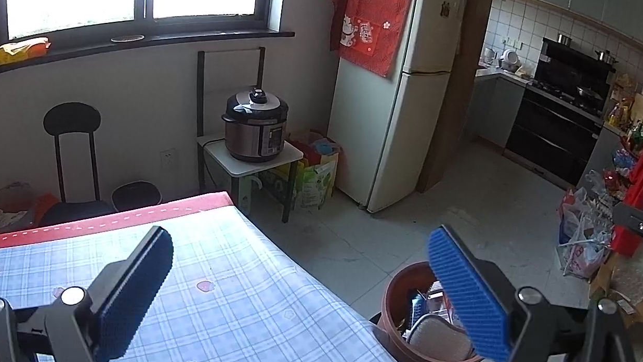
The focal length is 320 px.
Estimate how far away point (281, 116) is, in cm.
137.3
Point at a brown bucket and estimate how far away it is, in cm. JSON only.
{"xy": [415, 278], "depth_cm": 61.2}
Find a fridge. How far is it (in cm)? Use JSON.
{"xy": [383, 120], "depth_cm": 164.5}
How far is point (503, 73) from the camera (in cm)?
274.1
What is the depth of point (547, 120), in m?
2.447
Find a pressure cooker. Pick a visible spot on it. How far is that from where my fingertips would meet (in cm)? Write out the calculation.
Where the fingertips would meet: at (301, 224), depth: about 13.1 cm
Pressure cooker: at (256, 115), depth: about 130.3 cm
Forward = object depth - fingertip depth = 130.3 - 13.1 = 117.2 cm
Right of the fingertips: about -18.6 cm
Down from the fingertips: about -13.8 cm
Distance = sqrt(forward^2 + right^2 + down^2) = sqrt(117.2^2 + (-18.6)^2 + (-13.8)^2) = 119.5 cm
